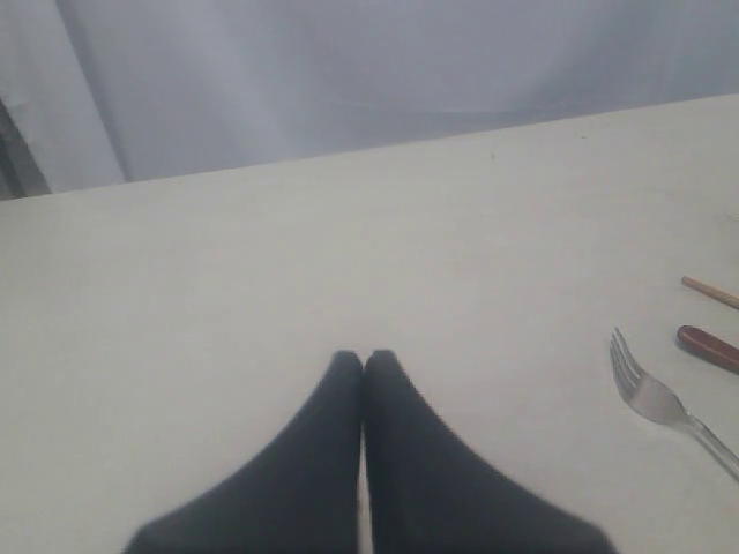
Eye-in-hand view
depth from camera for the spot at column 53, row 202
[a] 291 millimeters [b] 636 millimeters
b
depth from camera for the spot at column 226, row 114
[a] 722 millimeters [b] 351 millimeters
a
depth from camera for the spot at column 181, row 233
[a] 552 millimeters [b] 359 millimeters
a
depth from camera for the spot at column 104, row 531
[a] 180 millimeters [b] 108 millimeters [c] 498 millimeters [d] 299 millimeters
d
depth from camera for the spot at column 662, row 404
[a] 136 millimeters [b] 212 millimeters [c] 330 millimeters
c
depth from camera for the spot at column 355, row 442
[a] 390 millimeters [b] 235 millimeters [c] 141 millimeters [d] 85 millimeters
d
